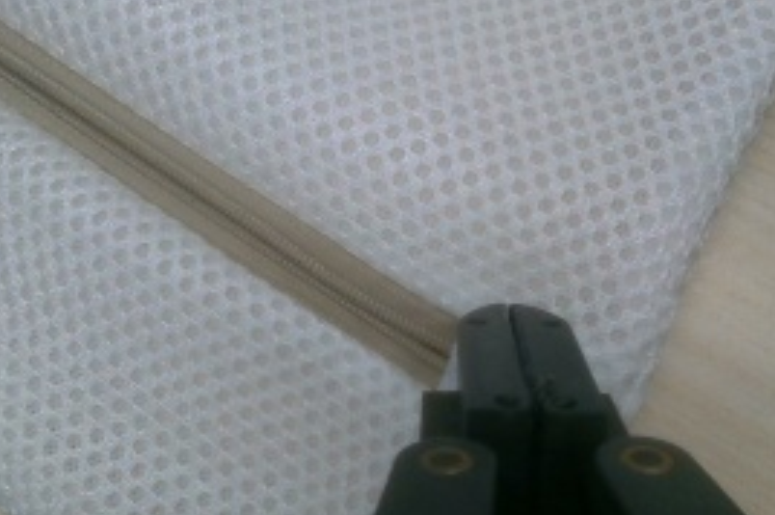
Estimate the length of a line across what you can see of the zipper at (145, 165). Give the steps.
True span ≈ 1.5 cm
Edges: (130, 190), (166, 134)
Span in the image = √((166 − 130)² + (190 − 134)²) = 67 px
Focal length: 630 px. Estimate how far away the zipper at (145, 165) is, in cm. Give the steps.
Distance = focal length × true span ÷ span in the image = 630 × 1.5 ÷ 67 = 14.1 cm
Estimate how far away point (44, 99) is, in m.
0.15
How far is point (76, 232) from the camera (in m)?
0.14
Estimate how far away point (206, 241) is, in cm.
14.0
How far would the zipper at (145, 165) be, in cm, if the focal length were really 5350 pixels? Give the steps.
Distance = focal length × true span ÷ span in the image = 5350 × 1.5 ÷ 67 = 119.8 cm
